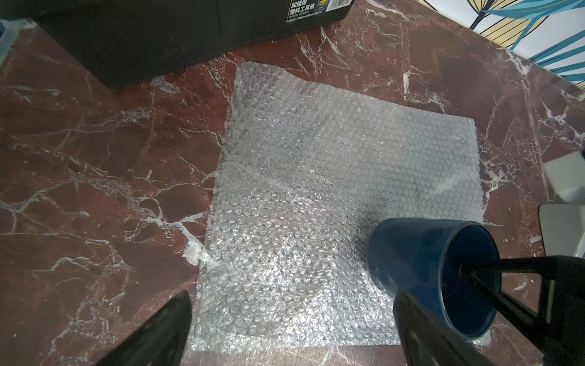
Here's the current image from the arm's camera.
> Where along the depth axis is the bubble wrap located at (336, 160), counting from the camera?
Maybe 276 mm.
> Verify: TCP axis passes within 40 mm of the bubble wrap. Reply YES or NO.
NO
